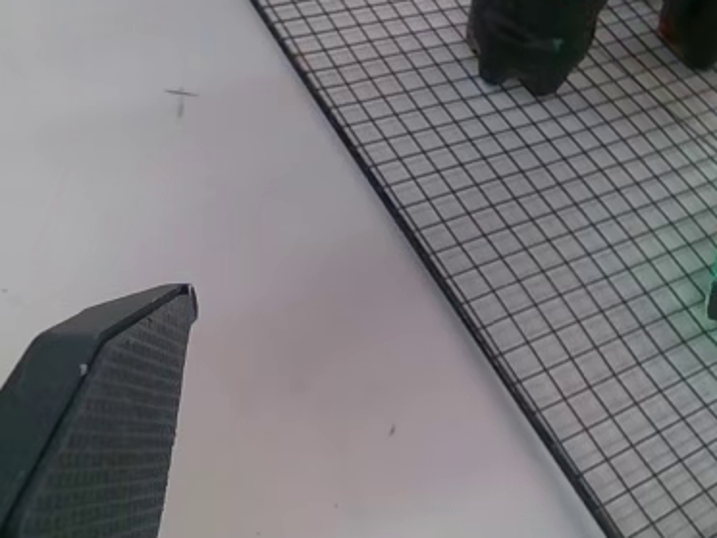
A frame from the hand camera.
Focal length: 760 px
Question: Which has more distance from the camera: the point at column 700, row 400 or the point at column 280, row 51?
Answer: the point at column 280, row 51

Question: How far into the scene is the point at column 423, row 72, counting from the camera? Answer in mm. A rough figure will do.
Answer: 368 mm

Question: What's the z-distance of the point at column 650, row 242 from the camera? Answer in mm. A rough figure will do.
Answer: 327 mm

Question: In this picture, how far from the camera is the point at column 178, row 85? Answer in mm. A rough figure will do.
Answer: 338 mm

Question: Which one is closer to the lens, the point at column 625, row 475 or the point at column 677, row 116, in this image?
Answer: the point at column 625, row 475

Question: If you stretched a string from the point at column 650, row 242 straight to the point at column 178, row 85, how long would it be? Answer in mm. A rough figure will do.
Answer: 218 mm

